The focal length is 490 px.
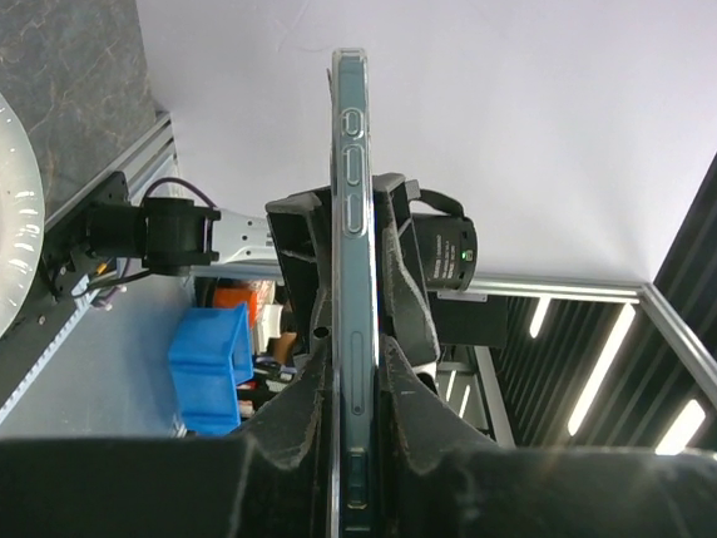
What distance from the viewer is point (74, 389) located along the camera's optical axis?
57.3cm

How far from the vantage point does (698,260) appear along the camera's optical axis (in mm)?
2272

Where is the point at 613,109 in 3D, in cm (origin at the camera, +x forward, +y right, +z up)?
(76.2, 40.1, 25.0)

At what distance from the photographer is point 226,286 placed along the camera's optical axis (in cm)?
101.4

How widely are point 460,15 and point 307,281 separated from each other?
609 millimetres

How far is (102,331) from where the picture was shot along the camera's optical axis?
2.070 ft

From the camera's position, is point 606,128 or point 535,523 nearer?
point 535,523

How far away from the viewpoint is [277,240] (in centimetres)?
23.9

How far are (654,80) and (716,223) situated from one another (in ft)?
6.156

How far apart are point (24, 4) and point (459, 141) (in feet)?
1.945

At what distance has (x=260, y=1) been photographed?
0.706 metres

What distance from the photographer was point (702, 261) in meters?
2.248

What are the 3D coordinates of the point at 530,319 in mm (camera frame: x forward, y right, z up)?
(3761, 1328, -387)

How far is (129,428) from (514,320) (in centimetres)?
364.1

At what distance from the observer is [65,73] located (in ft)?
1.701

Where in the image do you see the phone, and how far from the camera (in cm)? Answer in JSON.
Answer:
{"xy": [351, 222], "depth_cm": 12.3}

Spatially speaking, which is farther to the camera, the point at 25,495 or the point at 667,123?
the point at 667,123

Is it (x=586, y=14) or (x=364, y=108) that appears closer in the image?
(x=364, y=108)
